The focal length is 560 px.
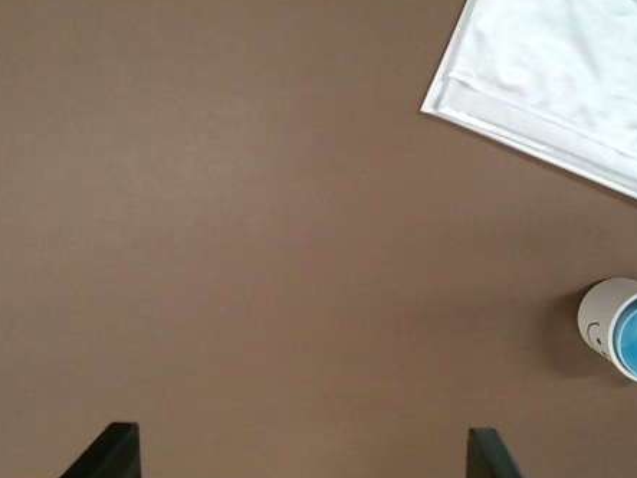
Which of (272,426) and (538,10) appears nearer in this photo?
(538,10)

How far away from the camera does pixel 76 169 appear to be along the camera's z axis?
61.9 centimetres

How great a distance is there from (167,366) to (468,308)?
344mm

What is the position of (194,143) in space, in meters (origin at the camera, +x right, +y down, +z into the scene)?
(-0.133, -0.104, 0.610)

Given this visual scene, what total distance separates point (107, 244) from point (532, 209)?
46.9cm

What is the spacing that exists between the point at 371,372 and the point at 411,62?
341 millimetres

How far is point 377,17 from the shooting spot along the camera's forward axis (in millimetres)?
588

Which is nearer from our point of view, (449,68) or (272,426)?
(449,68)

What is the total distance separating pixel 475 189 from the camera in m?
0.599

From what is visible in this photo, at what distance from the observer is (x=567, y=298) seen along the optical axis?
1.984ft

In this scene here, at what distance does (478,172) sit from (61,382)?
20.65 inches

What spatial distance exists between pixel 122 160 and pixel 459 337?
0.418m

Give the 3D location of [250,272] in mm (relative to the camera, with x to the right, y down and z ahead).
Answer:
(-74, 37, 620)

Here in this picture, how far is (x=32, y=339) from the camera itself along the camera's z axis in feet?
2.099

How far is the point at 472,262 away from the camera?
606mm

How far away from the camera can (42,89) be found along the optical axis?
613 mm

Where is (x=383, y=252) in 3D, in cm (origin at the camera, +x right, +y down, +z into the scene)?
(7.1, 1.5, 61.0)

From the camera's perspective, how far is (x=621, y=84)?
1.897ft

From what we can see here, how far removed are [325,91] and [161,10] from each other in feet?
0.636

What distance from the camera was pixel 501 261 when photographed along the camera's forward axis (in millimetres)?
604
